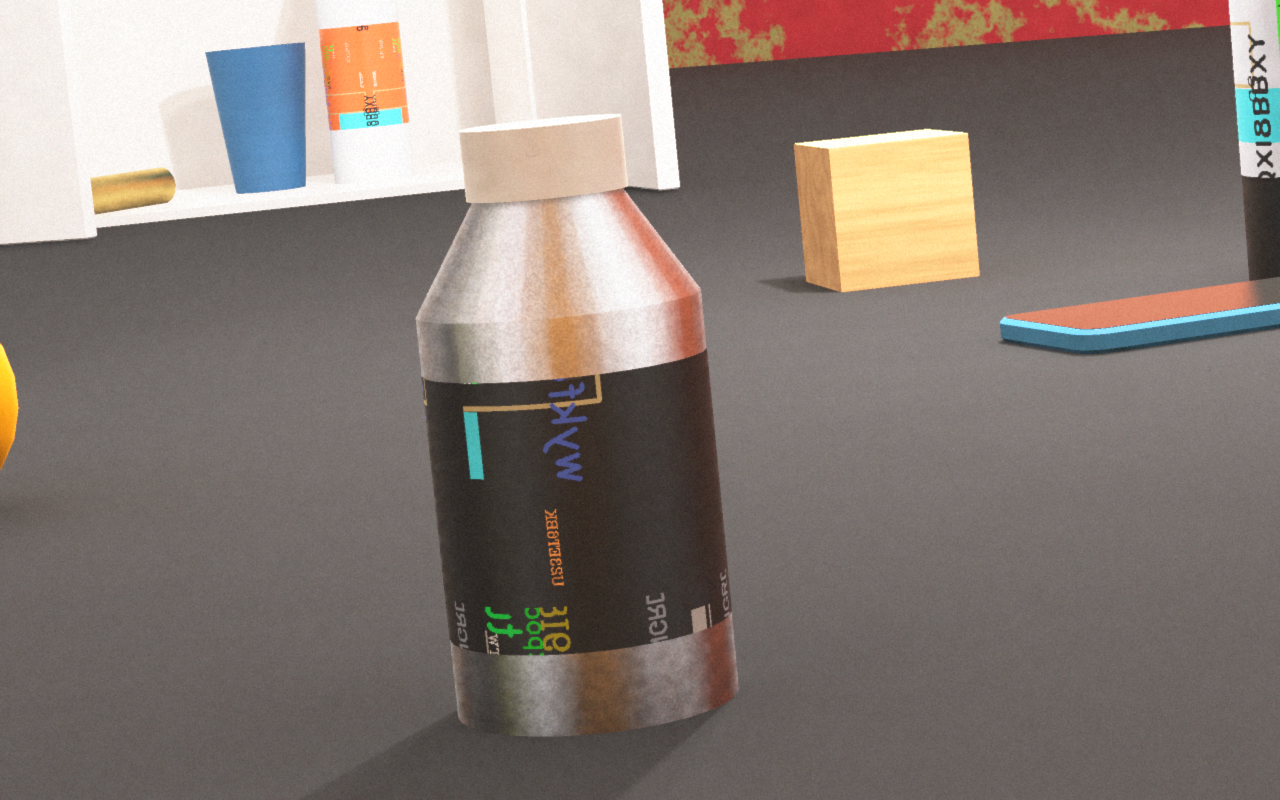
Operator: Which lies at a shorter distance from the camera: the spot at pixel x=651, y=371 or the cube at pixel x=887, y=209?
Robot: The spot at pixel x=651, y=371.
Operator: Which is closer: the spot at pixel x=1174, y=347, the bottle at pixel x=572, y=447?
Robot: The bottle at pixel x=572, y=447.
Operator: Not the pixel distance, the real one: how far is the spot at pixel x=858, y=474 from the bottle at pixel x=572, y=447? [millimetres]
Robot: 275 millimeters.
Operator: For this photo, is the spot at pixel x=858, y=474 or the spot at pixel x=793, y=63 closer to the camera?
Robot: The spot at pixel x=858, y=474.
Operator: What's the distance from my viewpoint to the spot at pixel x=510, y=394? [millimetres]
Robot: 561 millimeters.
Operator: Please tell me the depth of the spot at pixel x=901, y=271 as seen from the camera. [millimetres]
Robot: 1290 millimeters.
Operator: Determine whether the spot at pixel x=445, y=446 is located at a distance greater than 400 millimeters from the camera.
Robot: Yes.
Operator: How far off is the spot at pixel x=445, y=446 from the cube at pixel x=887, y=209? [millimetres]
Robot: 731 millimeters.
